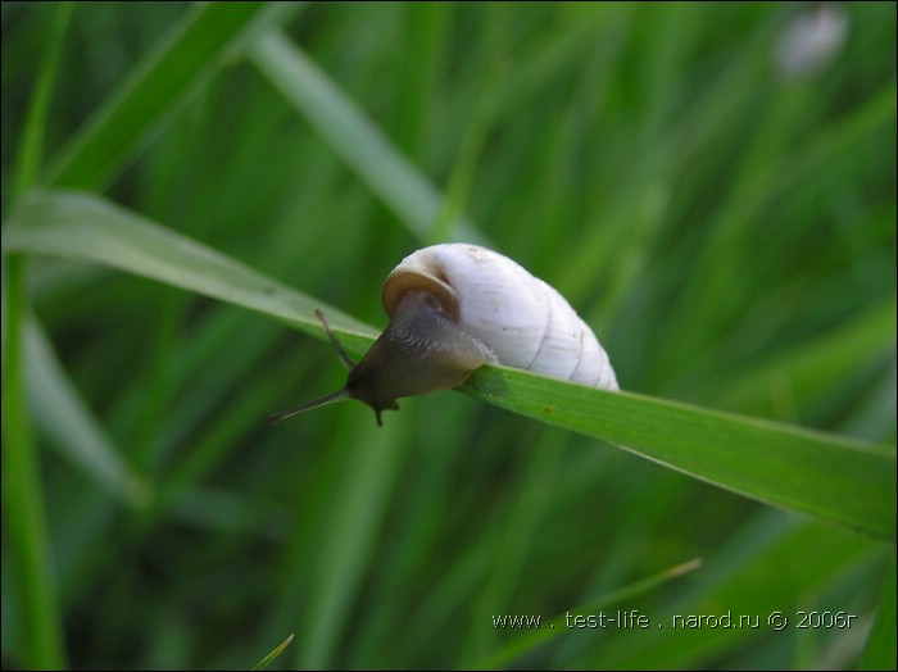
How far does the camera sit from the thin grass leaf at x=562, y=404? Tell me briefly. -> The camera is 126 mm from the thin grass leaf at x=562, y=404.
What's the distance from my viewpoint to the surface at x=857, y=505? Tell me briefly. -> Close to 113 mm.
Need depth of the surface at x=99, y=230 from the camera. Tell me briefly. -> Its depth is about 160 mm.
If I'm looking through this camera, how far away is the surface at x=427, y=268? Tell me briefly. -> I'd say 153 mm.
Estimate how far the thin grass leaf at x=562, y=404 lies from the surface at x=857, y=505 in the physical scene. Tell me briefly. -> I'd say 25 mm.
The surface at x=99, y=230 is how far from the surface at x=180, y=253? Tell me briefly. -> Straight line: 11 mm.
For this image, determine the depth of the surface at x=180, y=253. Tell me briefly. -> The camera is 155 mm from the surface at x=180, y=253.
